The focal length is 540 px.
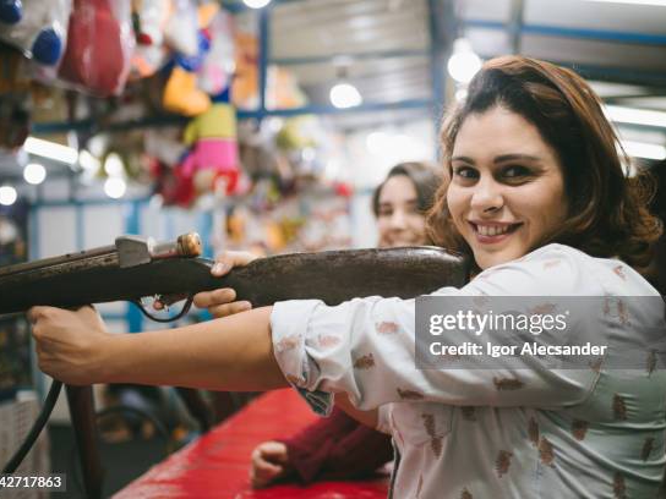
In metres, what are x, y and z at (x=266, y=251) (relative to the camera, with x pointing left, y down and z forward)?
(0.72, 0.02, 5.91)

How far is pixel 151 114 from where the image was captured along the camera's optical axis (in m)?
3.28

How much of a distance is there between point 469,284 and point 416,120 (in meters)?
8.84

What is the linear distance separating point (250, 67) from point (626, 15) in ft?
9.90

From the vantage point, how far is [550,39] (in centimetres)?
519

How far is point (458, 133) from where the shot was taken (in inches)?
38.7

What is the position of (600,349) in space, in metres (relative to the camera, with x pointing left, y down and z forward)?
(-0.39, 0.14, 0.78)

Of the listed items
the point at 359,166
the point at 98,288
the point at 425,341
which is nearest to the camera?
the point at 425,341

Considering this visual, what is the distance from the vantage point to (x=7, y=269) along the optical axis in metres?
1.13

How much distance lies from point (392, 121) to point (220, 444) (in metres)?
8.03

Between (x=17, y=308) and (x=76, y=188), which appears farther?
(x=76, y=188)

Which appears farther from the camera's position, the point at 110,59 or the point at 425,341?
the point at 110,59

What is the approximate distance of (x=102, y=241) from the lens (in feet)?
17.3

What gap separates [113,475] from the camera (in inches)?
168

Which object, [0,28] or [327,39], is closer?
[0,28]

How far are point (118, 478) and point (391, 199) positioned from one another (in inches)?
132

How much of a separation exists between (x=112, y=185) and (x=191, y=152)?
2.82 metres

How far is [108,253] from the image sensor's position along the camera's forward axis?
43.8 inches

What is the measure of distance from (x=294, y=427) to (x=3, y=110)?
5.72 ft

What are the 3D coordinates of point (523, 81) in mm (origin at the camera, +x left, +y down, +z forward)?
(-325, -288, 917)

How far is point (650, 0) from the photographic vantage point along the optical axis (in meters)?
3.91

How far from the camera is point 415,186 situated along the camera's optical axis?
209 centimetres

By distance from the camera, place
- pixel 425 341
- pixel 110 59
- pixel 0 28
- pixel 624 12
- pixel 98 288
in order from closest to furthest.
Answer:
pixel 425 341 < pixel 98 288 < pixel 0 28 < pixel 110 59 < pixel 624 12
